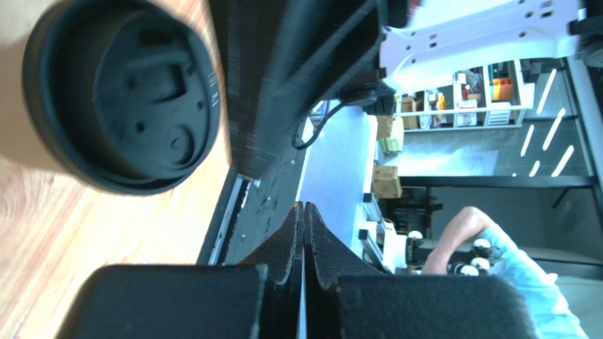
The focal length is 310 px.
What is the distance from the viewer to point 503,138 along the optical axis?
404.3cm

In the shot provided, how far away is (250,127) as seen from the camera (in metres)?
0.106

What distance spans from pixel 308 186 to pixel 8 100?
1.323 feet

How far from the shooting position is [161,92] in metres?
0.131

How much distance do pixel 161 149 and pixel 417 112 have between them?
4.419 metres

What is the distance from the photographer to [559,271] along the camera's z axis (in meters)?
3.338

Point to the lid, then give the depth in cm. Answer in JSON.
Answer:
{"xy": [120, 92], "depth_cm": 11.5}

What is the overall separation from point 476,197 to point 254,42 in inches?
180.51

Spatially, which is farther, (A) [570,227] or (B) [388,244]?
(A) [570,227]

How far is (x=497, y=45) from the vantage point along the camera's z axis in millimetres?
319

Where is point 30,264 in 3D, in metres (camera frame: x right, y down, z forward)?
(-0.159, 0.053, 0.175)

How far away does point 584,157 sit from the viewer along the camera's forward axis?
3623 millimetres

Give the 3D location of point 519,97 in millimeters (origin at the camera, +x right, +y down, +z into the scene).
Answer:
(2724, -960, 3861)

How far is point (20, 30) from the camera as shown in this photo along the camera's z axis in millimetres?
171

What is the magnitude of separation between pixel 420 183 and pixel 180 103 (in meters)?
4.439

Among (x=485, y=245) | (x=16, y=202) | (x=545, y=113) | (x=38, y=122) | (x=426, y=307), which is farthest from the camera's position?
(x=545, y=113)

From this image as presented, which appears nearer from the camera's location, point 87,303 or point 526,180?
point 87,303

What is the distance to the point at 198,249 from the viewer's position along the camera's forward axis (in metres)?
0.295
